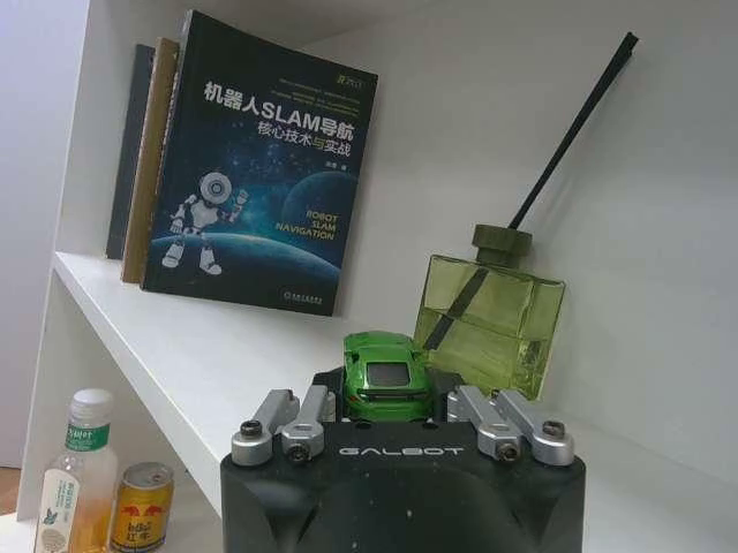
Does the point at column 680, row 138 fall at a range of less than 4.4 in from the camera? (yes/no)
no
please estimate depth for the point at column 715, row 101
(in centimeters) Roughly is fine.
Somewhere near 24 cm.
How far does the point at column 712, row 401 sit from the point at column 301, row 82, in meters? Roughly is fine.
approx 0.40 m
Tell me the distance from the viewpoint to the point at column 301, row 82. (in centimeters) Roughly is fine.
That's 43 cm.
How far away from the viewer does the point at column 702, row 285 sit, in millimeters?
That's 241 mm.
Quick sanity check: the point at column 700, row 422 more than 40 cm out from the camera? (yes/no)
no
